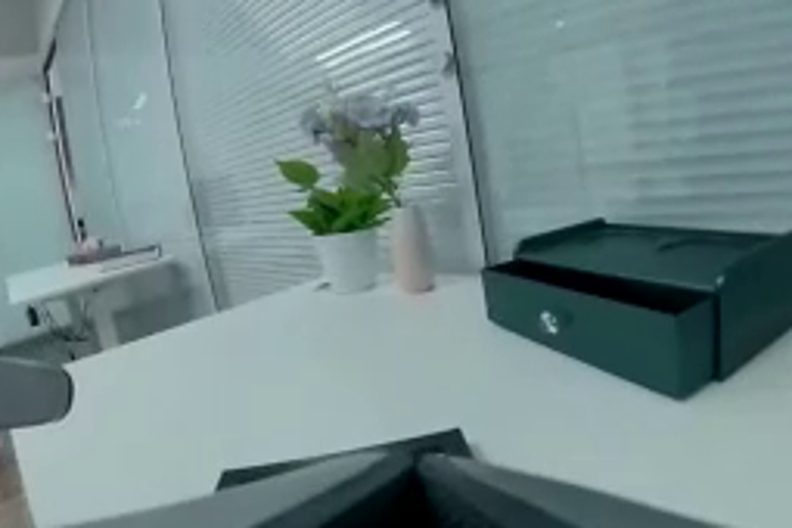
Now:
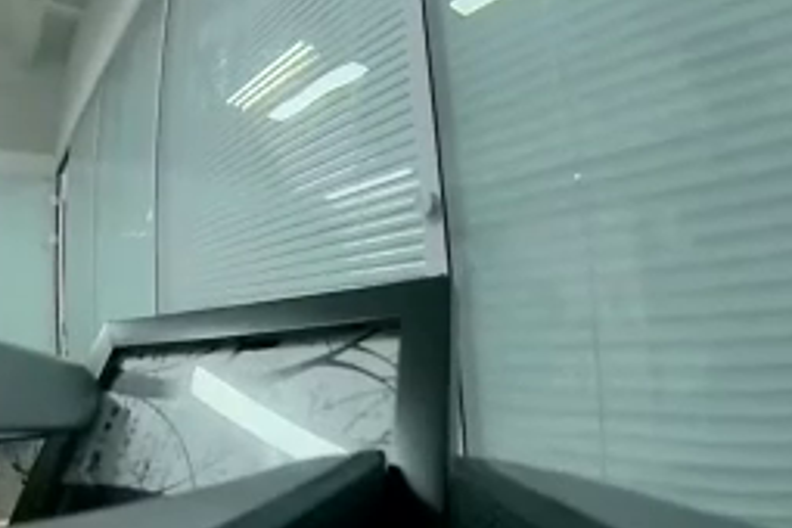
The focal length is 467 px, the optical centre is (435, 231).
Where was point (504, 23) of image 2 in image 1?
out of view
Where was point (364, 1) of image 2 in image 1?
out of view
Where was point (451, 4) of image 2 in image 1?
out of view
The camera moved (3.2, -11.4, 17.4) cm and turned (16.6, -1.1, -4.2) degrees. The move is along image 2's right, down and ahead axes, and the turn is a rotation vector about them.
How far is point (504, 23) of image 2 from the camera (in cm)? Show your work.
Same point in image 1: out of view, so can't triangulate
Depth by eye ≈ 51.3 cm
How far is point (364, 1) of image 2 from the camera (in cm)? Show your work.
Same point in image 1: out of view, so can't triangulate
Depth by eye ≈ 67.4 cm
